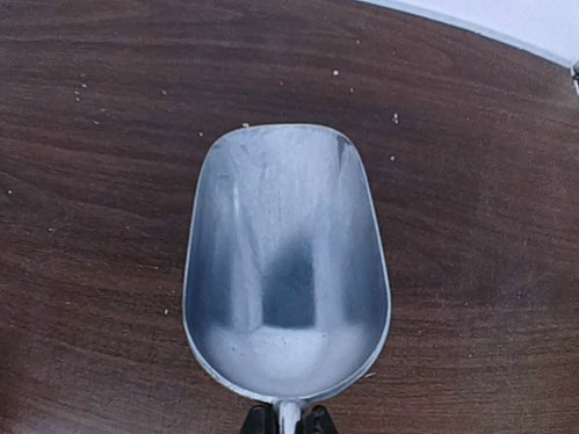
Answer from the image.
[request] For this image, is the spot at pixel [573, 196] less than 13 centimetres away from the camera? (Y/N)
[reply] N
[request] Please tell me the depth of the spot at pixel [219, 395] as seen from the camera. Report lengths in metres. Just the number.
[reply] 0.214
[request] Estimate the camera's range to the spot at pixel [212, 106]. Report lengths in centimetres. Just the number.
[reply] 27.3
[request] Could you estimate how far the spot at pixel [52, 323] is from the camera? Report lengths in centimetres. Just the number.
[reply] 21.3
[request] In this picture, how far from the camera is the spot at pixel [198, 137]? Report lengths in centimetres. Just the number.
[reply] 26.4
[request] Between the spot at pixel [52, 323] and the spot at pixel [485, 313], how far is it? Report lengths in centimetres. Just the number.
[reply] 28.8
